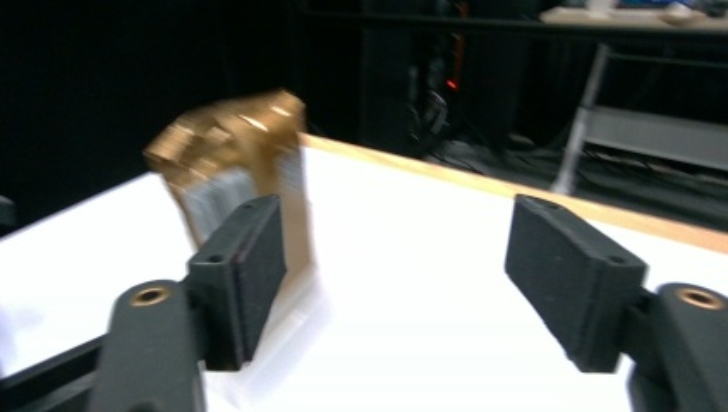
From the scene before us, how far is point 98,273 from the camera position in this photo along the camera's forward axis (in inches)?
14.97

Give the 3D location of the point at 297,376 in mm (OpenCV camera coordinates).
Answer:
(-48, 127, 278)

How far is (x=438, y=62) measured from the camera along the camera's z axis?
6.392ft

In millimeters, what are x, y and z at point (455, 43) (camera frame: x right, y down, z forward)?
(478, -835, 1897)

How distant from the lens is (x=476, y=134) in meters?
1.94

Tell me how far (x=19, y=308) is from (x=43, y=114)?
0.81 meters

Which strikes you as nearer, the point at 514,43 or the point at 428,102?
the point at 514,43

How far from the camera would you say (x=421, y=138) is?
1.98 m

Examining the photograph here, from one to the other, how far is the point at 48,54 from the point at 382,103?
1078 millimetres

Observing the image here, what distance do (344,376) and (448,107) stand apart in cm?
191.5

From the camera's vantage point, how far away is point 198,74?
1.24m

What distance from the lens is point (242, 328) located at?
7.6cm

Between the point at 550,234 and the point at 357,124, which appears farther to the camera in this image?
the point at 357,124

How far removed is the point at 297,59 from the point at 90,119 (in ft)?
2.45

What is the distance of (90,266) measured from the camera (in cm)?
38.9

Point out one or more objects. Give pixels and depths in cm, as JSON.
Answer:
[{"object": "packet", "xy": [227, 158], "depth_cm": 19.2}]

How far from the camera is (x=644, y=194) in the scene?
159.6 centimetres

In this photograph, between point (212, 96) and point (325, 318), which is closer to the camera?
point (325, 318)
